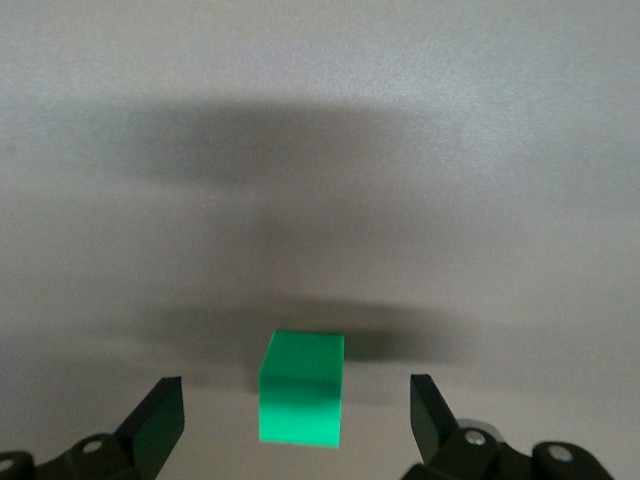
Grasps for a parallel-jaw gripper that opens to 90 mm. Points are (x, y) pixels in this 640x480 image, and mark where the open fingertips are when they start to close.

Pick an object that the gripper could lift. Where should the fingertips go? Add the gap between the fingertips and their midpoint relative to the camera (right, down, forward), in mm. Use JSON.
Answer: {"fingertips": [[248, 368], [368, 373]], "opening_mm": 55, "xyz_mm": [-7, 59, 177]}

